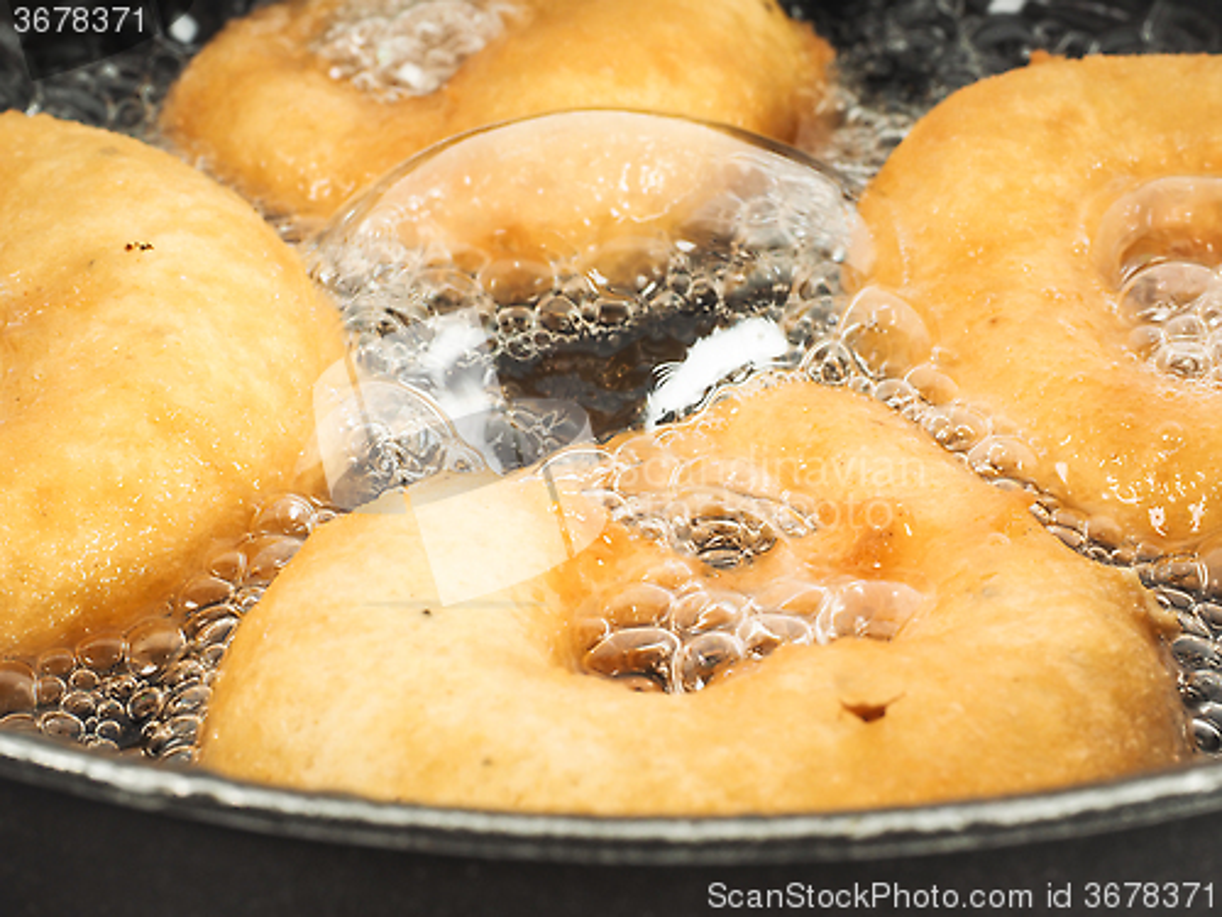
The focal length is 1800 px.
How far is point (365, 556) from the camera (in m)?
0.17
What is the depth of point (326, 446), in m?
0.19
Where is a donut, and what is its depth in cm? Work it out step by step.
Location: (700, 634)
Opposite edges: (230, 649), (1162, 619)
Apparent span = sqrt((1162 - 230)^2 + (649 - 619)^2) = 932 px
Real span ≈ 8.6 cm
Distance from the camera = focal length * real span / apparent span = 1800 * 8.6 / 932 = 16.6 cm
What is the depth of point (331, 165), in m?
0.23
